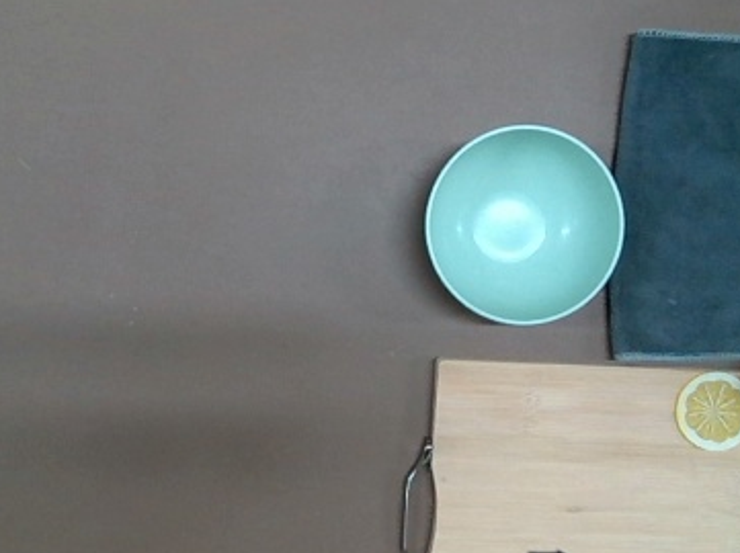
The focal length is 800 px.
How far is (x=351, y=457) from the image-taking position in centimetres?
58.7

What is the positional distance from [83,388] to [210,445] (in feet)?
0.34

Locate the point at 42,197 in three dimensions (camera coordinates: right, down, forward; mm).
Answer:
(-240, -58, 571)

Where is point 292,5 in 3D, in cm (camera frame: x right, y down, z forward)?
(-5.7, -19.7, 57.2)

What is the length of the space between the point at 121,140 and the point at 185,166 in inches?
1.97

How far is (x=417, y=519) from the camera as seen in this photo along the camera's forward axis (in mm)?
586

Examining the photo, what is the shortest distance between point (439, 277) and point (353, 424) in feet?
0.41

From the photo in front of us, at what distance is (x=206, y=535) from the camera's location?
58.5cm

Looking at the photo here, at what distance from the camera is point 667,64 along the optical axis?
58.0cm

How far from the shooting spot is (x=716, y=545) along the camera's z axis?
1.935ft

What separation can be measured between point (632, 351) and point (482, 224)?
14.4cm

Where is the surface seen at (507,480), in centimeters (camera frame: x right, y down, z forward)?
(10.0, 14.9, 58.2)

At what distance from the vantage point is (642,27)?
58.3 centimetres

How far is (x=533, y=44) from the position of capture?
58.0 cm

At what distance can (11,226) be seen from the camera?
0.57 meters

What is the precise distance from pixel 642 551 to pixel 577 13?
398 millimetres

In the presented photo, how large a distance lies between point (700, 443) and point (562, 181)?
218 millimetres

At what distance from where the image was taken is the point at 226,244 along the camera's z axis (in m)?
0.58
